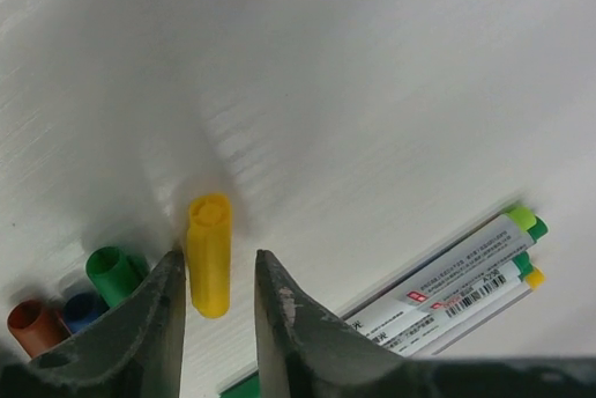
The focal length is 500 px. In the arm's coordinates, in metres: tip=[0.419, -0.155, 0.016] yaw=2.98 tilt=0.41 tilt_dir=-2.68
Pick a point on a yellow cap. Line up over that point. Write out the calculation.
Yellow cap: at (209, 209)
Going straight down, the gripper lands at: (220, 259)
Gap right in the picture ≈ -0.002 m
Gap up in the picture ≈ 0.019 m
Picture right, in the arm's axes = (cos(yaw), sin(yaw)) = (cos(2.98), sin(2.98)) = (-0.987, 0.161)
Picture up, in the arm's axes = (-sin(yaw), cos(yaw)) = (-0.161, -0.987)
Move = gap right × picture right + gap up × picture up = -0.002 × (-0.987, 0.161) + 0.019 × (-0.161, -0.987) = (-0.001, -0.019) m
New position = tip + move = (0.419, -0.155) + (-0.001, -0.019) = (0.418, -0.174) m
Distance to move = √((-0.001)² + (-0.019)²) = 0.019 m
Lined up before moving (within 0.02 m)? 0.019 < 0.02, so yes
